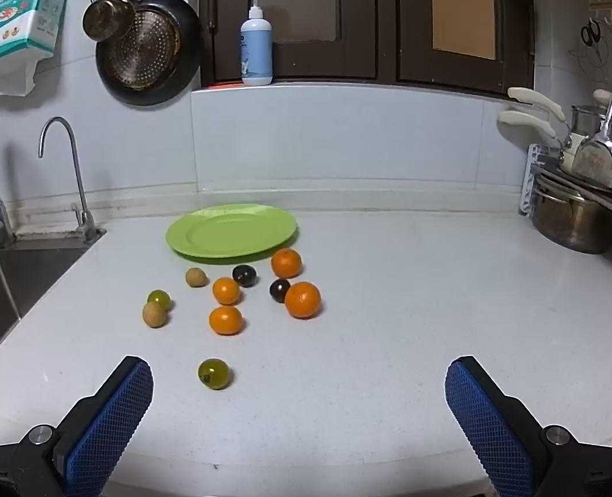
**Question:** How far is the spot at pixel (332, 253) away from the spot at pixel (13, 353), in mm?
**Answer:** 470

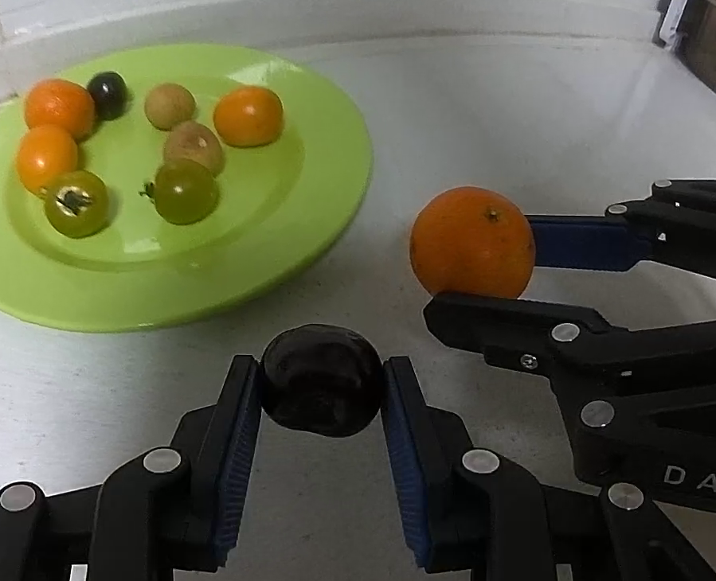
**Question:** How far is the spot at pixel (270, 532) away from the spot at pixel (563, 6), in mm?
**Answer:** 512

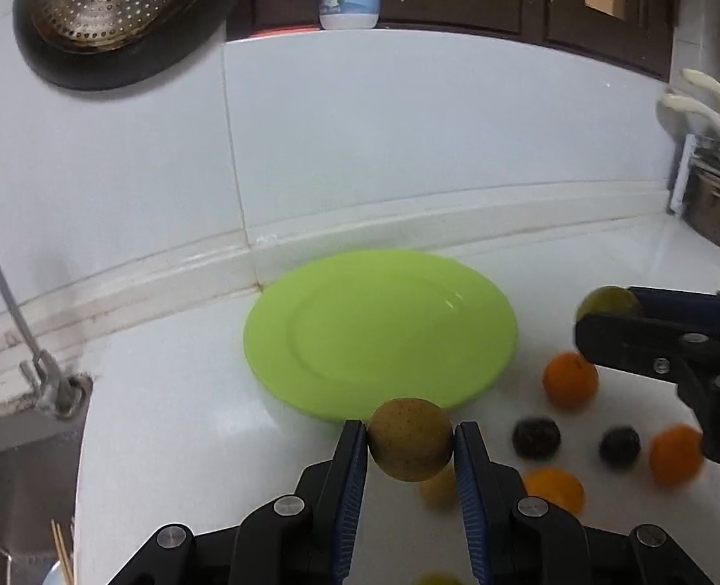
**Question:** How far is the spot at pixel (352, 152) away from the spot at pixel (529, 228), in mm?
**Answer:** 257

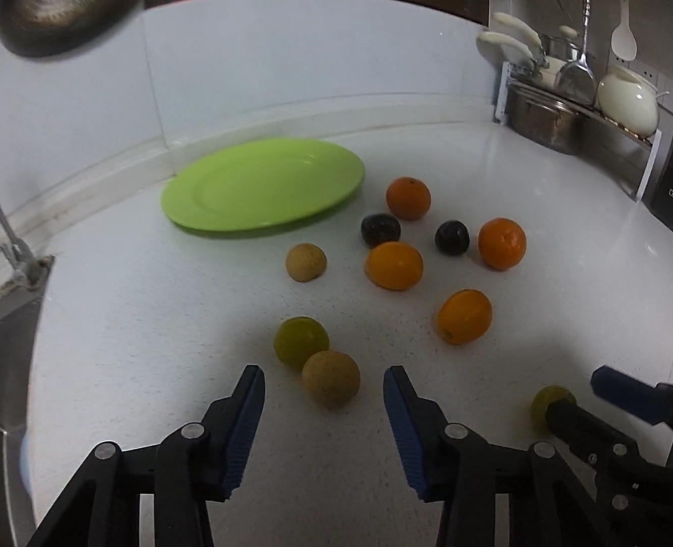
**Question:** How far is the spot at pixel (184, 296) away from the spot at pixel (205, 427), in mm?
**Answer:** 154

